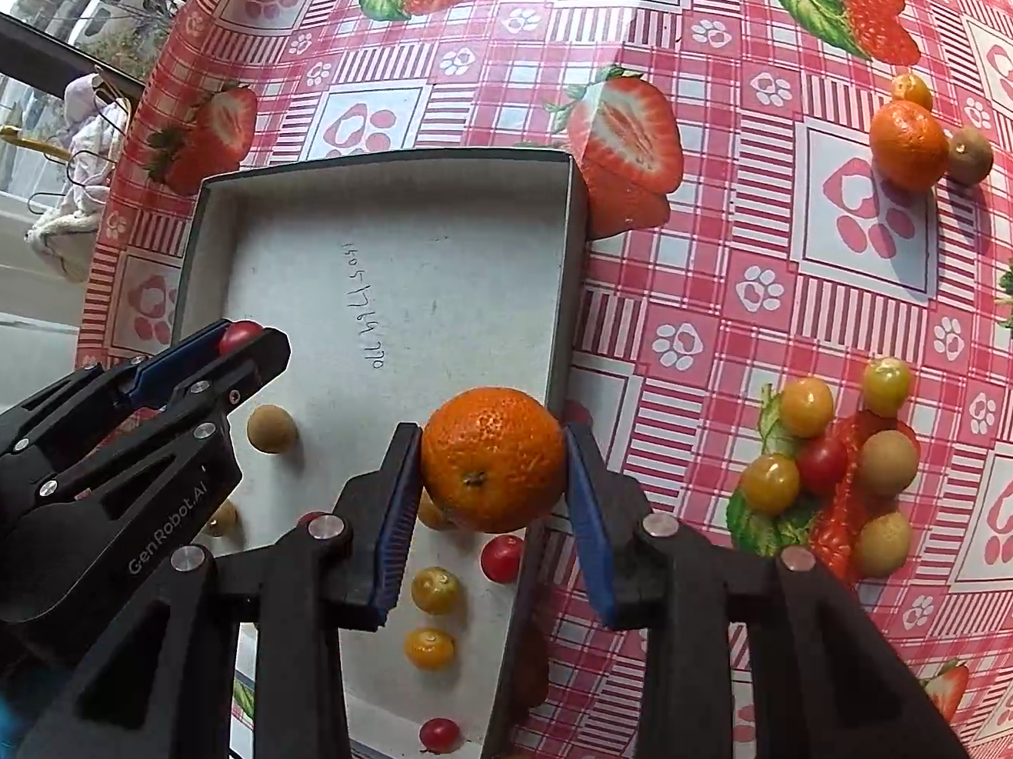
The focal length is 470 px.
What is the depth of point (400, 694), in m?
0.19
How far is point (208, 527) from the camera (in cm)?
20.8
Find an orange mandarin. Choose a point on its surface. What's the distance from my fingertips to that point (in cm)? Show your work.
Where the fingertips would meet: at (495, 449), depth ≈ 12.9 cm
Orange mandarin: at (494, 458), depth ≈ 9.9 cm
Ahead = object depth - fingertip depth = 9.9 - 12.9 = -3.0 cm
Right of the fingertips ≈ 0.0 cm
Down from the fingertips ≈ -0.7 cm
Distance = sqrt(ahead^2 + right^2 + down^2) = sqrt((-3.0)^2 + 0.0^2 + (-0.7)^2) = 3.1 cm
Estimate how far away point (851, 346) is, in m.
0.14
